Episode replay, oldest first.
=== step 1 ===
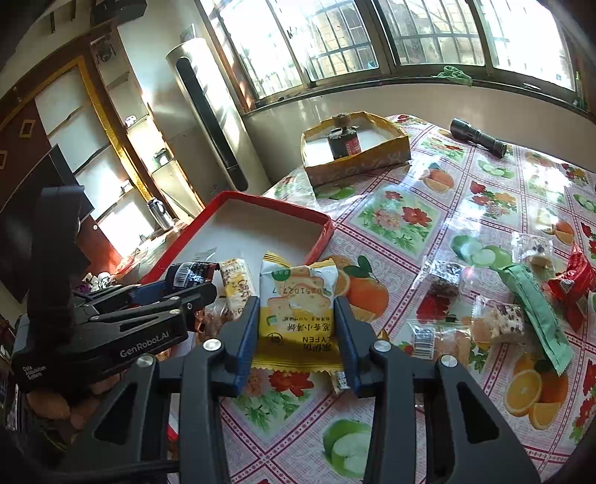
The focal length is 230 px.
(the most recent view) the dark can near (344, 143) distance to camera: 37.1 centimetres
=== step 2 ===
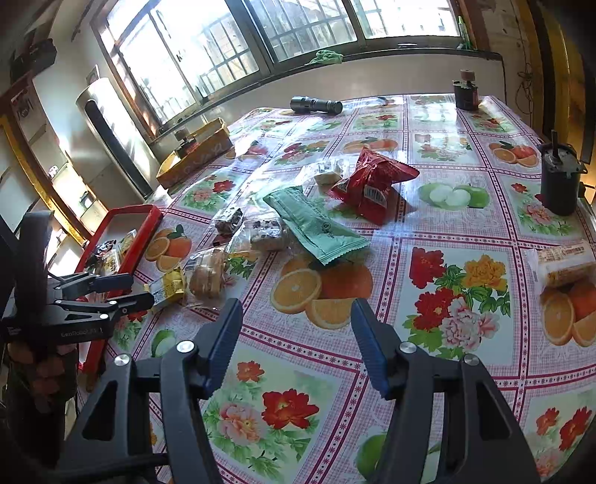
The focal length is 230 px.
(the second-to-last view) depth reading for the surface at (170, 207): 175.8 centimetres
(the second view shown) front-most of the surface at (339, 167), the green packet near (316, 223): the green packet near (316, 223)
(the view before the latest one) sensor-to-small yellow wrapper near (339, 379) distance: 16.3 centimetres
